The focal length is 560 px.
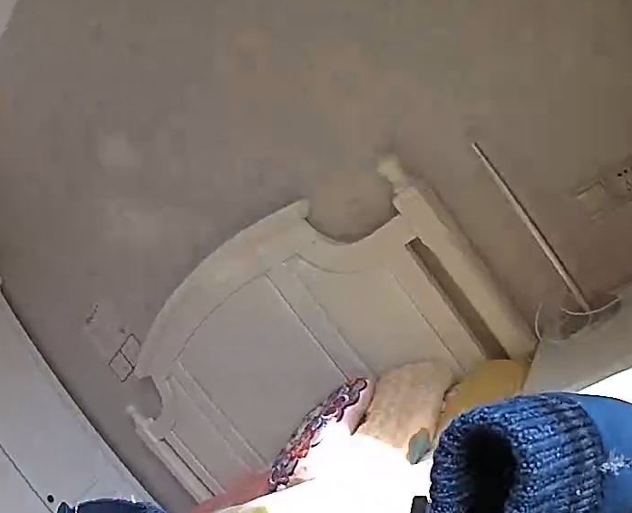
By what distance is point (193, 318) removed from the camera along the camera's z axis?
1.78 metres

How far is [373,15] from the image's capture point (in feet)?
4.12

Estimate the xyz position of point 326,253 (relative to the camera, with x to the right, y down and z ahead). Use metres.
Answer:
(0.028, -0.008, 1.461)

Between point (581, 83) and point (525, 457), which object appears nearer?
point (525, 457)

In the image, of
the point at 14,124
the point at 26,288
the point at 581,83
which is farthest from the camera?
the point at 26,288

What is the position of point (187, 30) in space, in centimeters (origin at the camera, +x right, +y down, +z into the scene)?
(-40.6, -66.8, 153.0)

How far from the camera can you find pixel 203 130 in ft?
5.26

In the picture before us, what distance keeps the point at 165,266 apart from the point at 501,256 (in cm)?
111.7

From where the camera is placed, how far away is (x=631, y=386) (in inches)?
18.23

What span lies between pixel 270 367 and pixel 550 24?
4.007 ft

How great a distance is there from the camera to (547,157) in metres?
1.15

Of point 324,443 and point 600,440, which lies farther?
point 324,443

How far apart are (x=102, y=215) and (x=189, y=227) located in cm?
44.7

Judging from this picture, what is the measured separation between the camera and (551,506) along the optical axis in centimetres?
7.9

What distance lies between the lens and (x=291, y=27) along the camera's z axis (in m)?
1.37

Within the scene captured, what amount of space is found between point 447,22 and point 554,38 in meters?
0.24

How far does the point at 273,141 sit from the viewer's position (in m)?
1.50

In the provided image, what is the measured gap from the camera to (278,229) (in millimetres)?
1509

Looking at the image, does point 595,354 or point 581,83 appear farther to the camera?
point 581,83

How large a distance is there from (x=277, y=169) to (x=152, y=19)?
663 mm

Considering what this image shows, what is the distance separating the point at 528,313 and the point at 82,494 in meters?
2.09

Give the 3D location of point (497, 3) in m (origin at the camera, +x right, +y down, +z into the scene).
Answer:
(0.352, -0.574, 1.101)

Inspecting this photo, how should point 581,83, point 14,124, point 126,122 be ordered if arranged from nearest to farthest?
1. point 581,83
2. point 126,122
3. point 14,124
